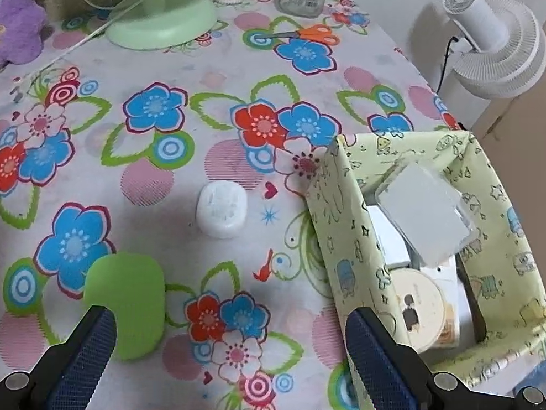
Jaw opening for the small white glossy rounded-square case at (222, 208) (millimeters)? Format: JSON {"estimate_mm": 45}
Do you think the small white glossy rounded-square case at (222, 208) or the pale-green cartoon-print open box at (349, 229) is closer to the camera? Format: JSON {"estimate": "pale-green cartoon-print open box"}
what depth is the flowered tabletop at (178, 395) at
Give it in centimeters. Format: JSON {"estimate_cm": 24.7}
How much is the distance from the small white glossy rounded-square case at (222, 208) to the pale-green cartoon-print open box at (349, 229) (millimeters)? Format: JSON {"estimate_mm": 116}
